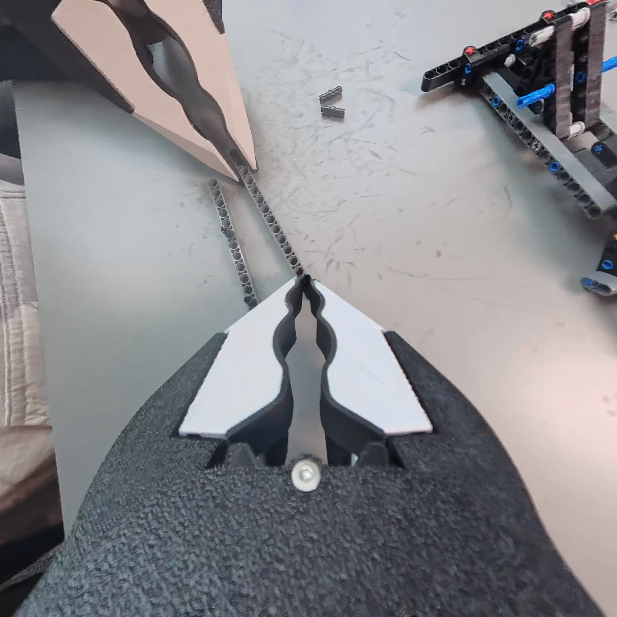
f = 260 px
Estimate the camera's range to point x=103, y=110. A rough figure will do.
Approx. 21 centimetres
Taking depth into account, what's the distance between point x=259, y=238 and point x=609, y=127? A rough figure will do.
Approx. 20 centimetres
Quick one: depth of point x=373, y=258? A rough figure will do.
Approx. 16 centimetres
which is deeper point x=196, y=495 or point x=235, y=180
Point x=235, y=180
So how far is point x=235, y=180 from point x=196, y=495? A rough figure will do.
Approx. 19 centimetres
